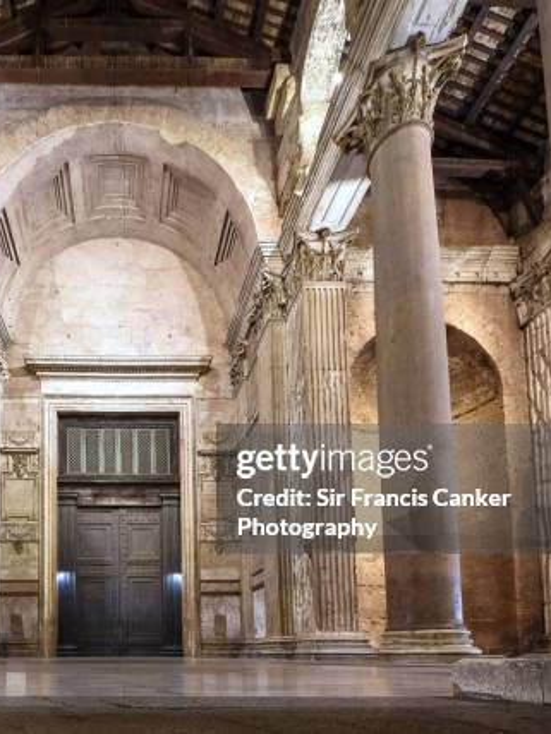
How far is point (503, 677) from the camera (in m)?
3.980
